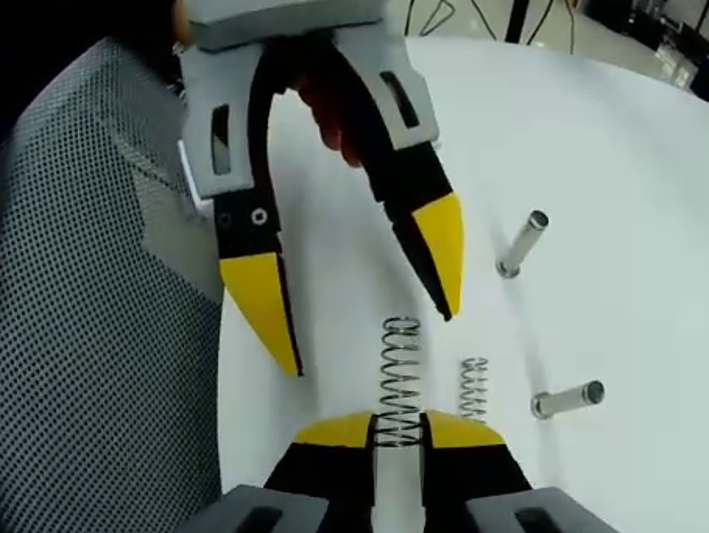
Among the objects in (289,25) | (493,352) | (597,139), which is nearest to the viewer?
(289,25)

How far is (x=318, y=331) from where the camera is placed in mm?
200

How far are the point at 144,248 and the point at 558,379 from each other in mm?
284

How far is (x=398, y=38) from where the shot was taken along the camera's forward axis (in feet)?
0.359

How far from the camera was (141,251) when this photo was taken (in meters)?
0.191

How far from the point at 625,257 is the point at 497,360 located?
5.91 inches

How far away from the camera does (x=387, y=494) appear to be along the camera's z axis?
0.485 feet

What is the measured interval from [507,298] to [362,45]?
170 mm

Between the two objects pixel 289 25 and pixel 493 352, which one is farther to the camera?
pixel 493 352

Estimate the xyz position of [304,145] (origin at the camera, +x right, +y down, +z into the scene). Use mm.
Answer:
(-47, -110, 286)

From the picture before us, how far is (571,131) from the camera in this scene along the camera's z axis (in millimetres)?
278

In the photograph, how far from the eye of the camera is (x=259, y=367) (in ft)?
0.629

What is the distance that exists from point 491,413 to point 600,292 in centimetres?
12.4

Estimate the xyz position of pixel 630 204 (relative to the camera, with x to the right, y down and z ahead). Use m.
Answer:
(0.258, -0.061, 0.227)

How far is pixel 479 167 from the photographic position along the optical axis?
256 mm

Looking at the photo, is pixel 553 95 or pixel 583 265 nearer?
pixel 583 265

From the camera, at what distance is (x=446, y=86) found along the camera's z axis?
12.71 inches

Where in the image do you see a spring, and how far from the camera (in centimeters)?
[401, 360], 18.2 centimeters
